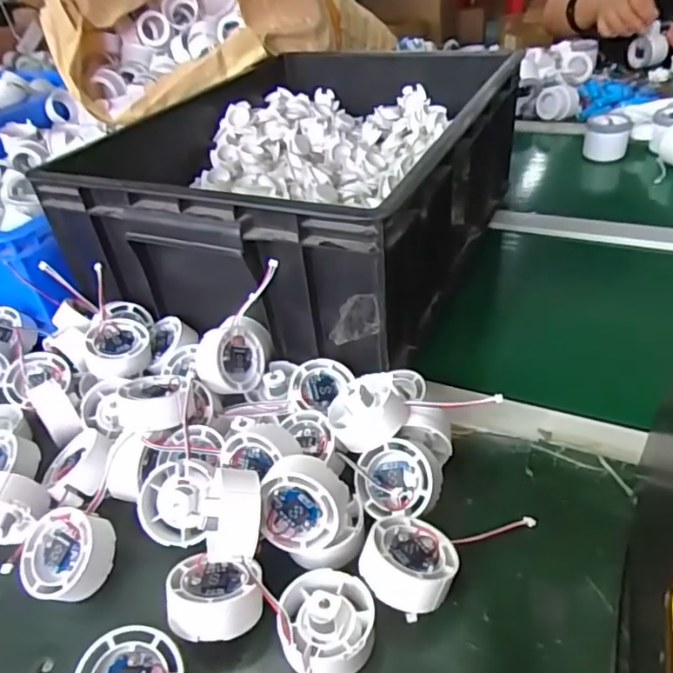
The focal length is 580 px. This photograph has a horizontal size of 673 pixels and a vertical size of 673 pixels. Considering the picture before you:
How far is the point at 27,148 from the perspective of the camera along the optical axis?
2.670 feet

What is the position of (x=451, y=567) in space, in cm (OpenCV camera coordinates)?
(6.7, 13.4, 33.4)

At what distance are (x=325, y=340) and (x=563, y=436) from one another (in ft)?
0.66

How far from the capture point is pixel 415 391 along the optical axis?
0.44 meters

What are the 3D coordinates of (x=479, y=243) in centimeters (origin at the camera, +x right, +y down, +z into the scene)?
(17.0, -11.0, 68.7)

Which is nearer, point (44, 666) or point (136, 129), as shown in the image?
point (44, 666)

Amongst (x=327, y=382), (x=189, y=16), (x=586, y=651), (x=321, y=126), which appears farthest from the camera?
(x=189, y=16)

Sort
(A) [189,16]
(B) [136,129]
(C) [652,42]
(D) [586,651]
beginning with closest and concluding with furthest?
(D) [586,651] < (B) [136,129] < (A) [189,16] < (C) [652,42]

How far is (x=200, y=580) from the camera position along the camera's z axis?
1.121 ft

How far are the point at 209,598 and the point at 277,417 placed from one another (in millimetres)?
160

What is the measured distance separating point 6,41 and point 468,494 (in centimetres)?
183.0

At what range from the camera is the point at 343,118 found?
2.573ft

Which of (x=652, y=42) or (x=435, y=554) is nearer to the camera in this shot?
(x=435, y=554)

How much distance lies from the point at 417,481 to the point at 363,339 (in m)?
0.14

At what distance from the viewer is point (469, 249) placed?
26.16 inches

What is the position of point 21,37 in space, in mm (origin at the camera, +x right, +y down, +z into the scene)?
(-890, -843, 1647)

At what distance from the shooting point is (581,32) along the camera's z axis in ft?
4.19

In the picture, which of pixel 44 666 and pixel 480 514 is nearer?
pixel 44 666

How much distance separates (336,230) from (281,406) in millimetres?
147

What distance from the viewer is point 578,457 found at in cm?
41.1

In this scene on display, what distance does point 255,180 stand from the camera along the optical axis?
647 mm

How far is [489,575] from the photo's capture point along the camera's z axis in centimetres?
34.8

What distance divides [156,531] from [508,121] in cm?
60.2
